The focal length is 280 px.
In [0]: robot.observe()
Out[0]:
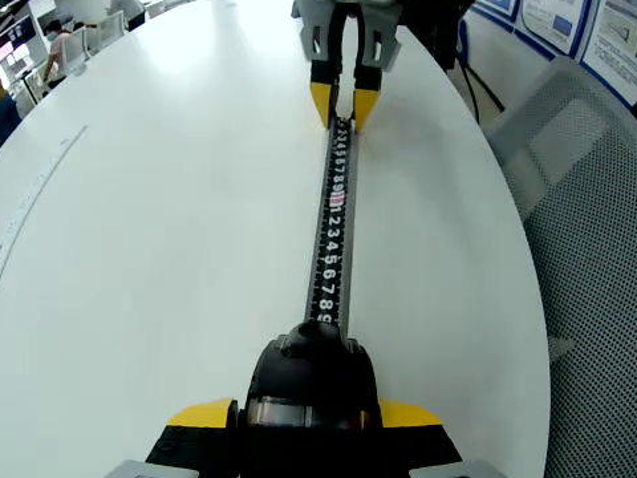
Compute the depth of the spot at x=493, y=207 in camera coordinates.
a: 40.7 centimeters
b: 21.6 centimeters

b

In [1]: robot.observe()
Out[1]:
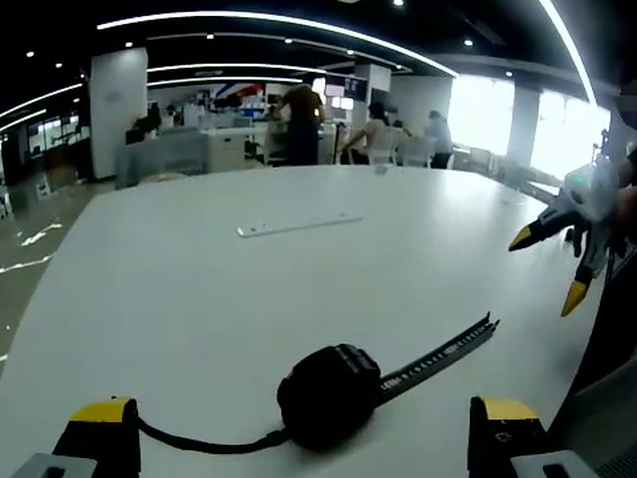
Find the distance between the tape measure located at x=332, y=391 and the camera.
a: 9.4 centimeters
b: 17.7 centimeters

b

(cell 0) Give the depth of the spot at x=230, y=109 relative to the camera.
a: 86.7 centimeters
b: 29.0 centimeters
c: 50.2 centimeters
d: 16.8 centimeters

b

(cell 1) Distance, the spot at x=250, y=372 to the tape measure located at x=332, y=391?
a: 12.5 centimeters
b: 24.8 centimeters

a

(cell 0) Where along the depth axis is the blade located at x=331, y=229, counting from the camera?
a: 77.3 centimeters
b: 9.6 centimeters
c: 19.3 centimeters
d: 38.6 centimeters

c

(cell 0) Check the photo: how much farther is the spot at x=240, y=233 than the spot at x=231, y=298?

2.6 centimeters.

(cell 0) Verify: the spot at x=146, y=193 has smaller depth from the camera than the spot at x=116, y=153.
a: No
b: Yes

b

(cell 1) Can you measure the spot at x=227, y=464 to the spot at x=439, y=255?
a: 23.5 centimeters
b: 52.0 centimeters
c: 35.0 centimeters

b

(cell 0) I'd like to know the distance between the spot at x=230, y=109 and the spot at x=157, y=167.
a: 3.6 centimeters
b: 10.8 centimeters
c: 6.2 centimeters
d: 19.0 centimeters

b

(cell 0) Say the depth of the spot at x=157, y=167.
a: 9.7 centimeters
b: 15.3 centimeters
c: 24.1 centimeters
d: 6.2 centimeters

c

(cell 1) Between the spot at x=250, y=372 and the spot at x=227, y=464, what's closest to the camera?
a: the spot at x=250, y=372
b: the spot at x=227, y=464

b

